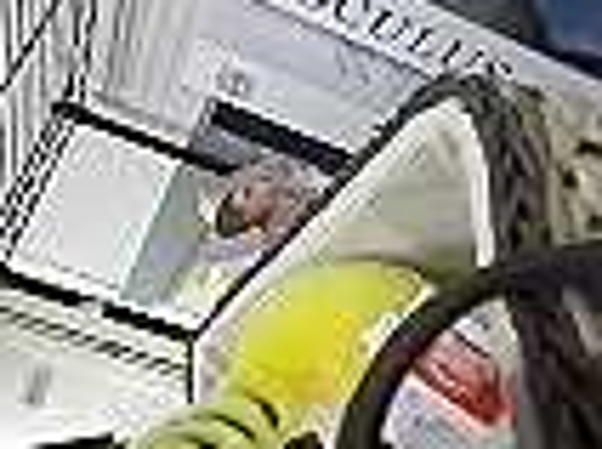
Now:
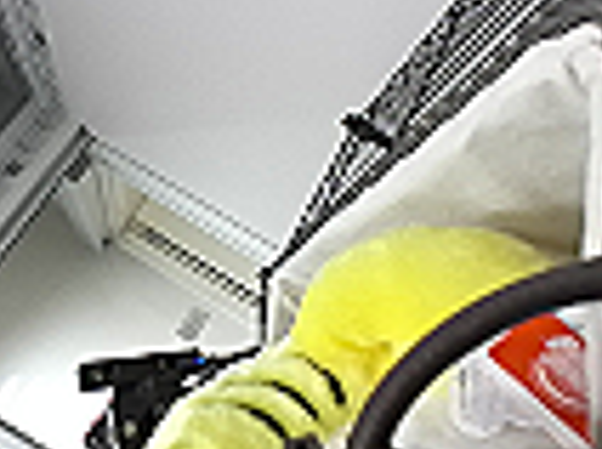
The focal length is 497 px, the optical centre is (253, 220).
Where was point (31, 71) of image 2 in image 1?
out of view
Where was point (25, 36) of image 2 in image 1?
out of view
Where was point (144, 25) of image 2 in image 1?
out of view
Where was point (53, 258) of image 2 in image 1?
out of view
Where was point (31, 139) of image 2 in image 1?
out of view
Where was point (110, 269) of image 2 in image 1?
out of view
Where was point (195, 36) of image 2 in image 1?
out of view
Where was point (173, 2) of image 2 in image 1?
out of view
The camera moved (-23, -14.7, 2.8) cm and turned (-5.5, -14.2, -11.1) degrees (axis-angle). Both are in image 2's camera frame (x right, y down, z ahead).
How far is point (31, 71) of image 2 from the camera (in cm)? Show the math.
In image 1: out of view, so can't triangulate
Estimated depth ≈ 138.6 cm
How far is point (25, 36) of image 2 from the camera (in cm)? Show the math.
In image 1: out of view, so can't triangulate
Estimated depth ≈ 127.6 cm
